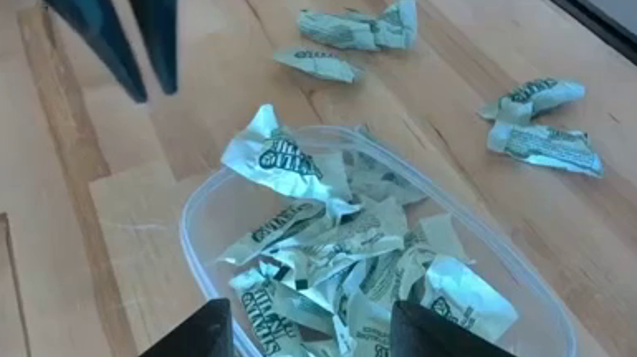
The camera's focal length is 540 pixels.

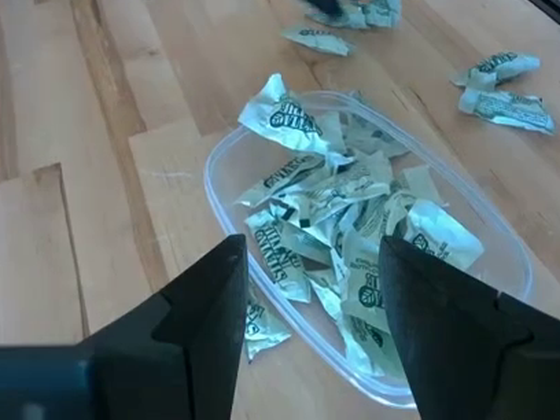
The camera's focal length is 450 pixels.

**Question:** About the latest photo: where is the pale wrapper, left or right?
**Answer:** right

